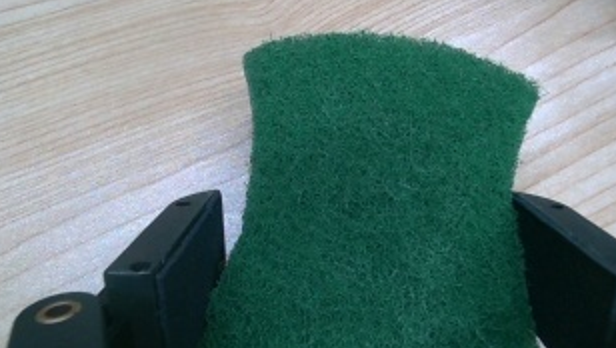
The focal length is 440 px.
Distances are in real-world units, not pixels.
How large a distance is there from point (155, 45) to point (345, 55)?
83 millimetres

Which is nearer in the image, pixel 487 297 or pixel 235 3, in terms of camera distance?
pixel 487 297

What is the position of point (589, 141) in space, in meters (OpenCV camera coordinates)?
(0.086, -0.010, 0.130)

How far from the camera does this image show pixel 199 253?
3.23 inches

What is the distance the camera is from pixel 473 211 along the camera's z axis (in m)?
0.083

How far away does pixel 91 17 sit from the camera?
156 millimetres

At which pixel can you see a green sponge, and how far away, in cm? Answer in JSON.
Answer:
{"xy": [379, 245], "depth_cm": 8.1}

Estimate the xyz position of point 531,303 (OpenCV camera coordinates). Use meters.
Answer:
(0.044, 0.026, 0.083)

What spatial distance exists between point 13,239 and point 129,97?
0.053 m

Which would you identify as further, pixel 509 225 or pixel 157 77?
pixel 157 77

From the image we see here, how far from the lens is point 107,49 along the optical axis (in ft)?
0.490

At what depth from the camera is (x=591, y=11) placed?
0.153m

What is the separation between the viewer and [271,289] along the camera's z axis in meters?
0.081

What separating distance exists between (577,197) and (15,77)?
7.05 inches

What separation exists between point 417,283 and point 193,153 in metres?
0.081

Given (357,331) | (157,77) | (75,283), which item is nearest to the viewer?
(357,331)

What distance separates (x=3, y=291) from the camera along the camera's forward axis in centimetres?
11.6

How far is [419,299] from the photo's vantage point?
0.077 metres
